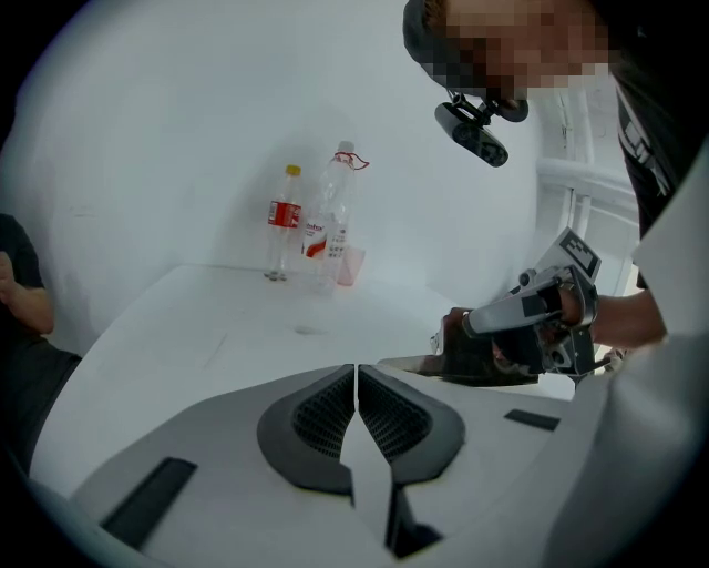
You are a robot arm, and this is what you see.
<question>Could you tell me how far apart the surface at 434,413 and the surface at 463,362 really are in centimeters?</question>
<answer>Approx. 11 centimeters.</answer>
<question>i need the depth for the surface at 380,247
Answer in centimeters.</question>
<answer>Approx. 53 centimeters.</answer>
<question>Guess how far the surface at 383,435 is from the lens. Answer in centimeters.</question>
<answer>Approx. 8 centimeters.</answer>
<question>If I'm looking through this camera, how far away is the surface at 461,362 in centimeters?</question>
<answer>Approx. 14 centimeters.</answer>
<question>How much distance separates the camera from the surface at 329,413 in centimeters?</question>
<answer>Approx. 8 centimeters.</answer>
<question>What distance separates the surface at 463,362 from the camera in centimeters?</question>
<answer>Approx. 14 centimeters.</answer>
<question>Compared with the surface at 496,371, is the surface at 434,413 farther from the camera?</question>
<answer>No.</answer>
